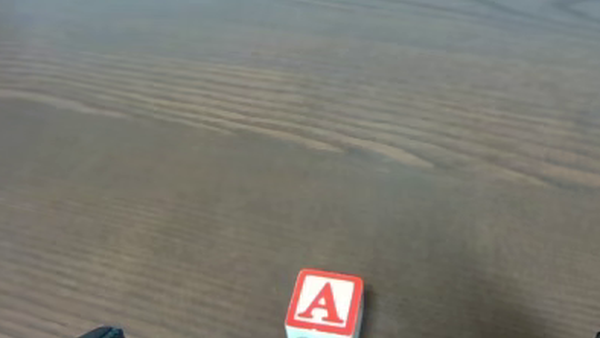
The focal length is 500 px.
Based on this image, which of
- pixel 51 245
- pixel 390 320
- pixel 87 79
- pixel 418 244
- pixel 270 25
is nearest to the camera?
pixel 390 320

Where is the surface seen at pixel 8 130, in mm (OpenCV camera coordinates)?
(-208, -27, 377)

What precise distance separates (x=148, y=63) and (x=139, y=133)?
0.292ft

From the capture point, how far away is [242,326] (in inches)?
9.73

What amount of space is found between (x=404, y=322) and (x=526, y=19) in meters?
0.328

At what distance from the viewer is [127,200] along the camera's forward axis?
0.317 metres

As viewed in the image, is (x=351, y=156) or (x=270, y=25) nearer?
(x=351, y=156)

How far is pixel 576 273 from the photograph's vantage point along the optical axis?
0.813 ft

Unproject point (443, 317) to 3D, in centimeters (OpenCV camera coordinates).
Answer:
(7.2, 7.4, 23.9)

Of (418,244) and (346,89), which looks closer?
(418,244)

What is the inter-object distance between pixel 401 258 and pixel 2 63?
1.238 feet

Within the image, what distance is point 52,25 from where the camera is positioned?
0.486 m

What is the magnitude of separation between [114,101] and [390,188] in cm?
22.3

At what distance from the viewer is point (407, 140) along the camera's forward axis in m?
0.332

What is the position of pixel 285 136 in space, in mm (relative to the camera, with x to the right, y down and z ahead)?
(-9, -22, 346)

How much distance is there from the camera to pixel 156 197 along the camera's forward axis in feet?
1.035

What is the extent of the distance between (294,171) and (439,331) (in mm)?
137

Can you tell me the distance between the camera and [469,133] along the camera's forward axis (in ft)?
1.092

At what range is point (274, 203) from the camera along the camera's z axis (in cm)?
30.3

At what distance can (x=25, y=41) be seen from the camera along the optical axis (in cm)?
46.6

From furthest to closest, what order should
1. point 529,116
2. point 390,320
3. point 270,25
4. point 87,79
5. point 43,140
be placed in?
point 270,25 → point 87,79 → point 43,140 → point 529,116 → point 390,320

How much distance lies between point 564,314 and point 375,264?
0.324ft

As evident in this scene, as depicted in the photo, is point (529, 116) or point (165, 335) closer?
point (165, 335)
